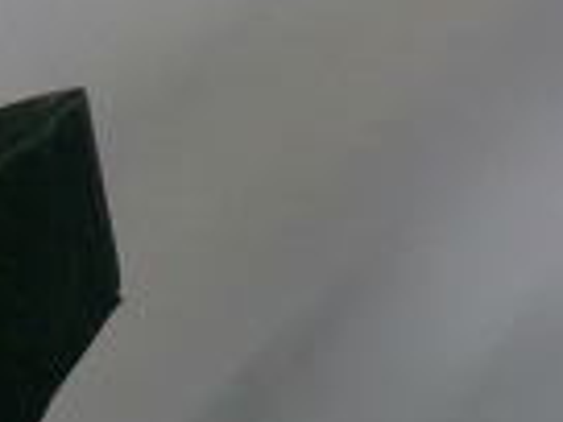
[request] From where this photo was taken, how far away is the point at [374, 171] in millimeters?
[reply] 145
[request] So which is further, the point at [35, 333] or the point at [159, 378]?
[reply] point at [159, 378]
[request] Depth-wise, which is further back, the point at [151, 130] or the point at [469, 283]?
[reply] point at [151, 130]
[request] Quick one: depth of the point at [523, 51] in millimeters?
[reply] 152
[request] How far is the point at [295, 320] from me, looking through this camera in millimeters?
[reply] 136
